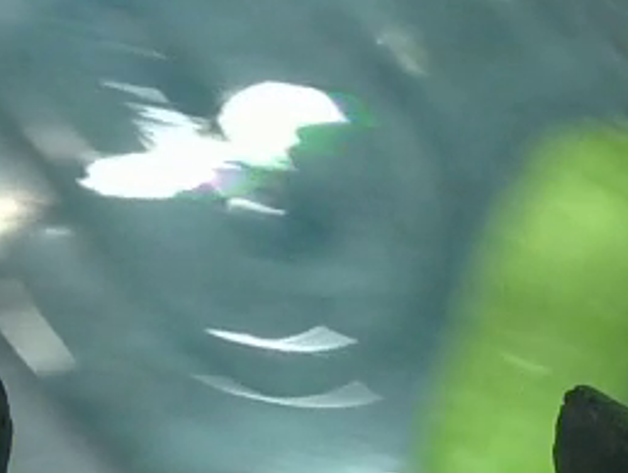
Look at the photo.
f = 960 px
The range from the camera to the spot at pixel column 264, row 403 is 27cm.
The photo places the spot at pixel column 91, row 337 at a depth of 28cm.
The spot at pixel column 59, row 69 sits 27cm from the camera.
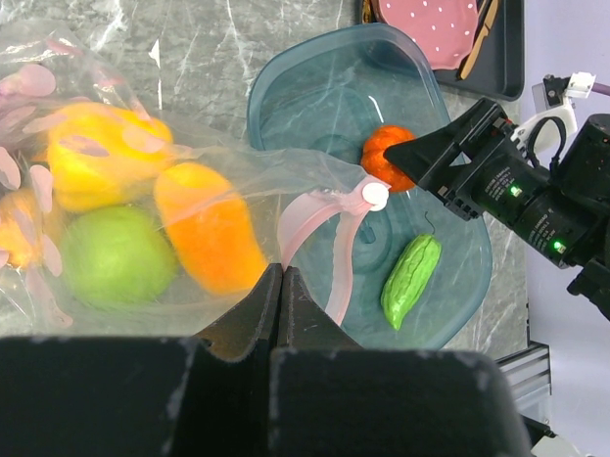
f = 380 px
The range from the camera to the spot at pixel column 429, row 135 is 39cm.
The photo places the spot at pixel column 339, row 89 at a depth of 47cm.
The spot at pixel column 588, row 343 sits 65cm from the camera.
